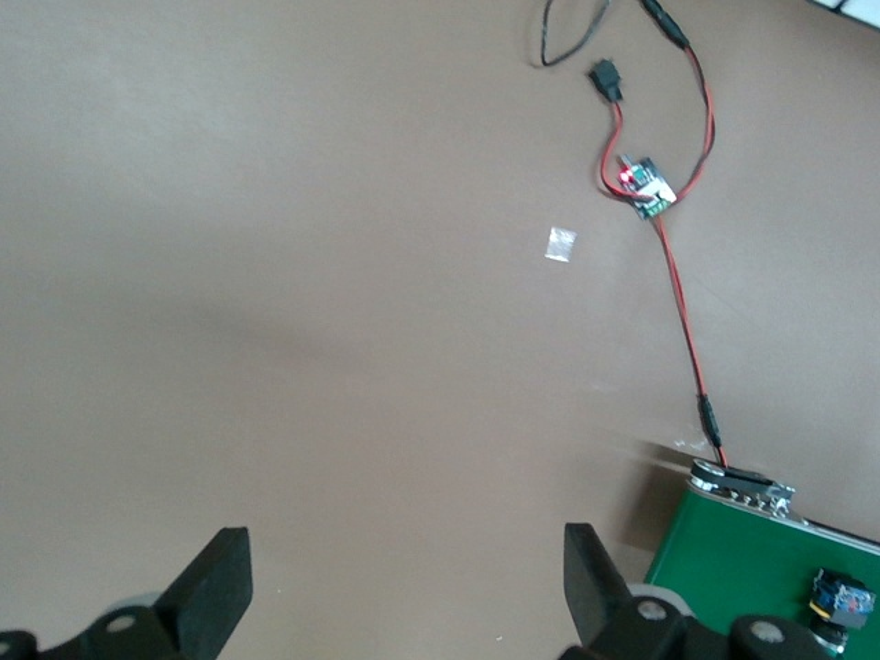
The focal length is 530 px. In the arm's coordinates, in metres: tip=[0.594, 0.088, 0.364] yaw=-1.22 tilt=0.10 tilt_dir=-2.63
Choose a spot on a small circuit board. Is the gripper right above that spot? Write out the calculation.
Small circuit board: at (640, 178)
Where the gripper would land: (427, 328)
Gap right in the image ~ 0.204 m
Gap up in the image ~ 0.141 m
Image right, in the arm's axes = (cos(yaw), sin(yaw)) = (cos(-1.22), sin(-1.22)) = (0.344, -0.939)
Image up, in the arm's axes = (-sin(yaw), cos(yaw)) = (0.939, 0.344)
Move = gap right * image right + gap up * image up = 0.204 * (0.344, -0.939) + 0.141 * (0.939, 0.344) = (0.203, -0.143) m
New position = tip + move = (0.594, 0.088) + (0.203, -0.143) = (0.797, -0.055) m
Length of the move = sqrt(0.203**2 + (-0.143)**2) = 0.248 m
Lined up (within 0.02 m)? 0.248 >= 0.02, so no
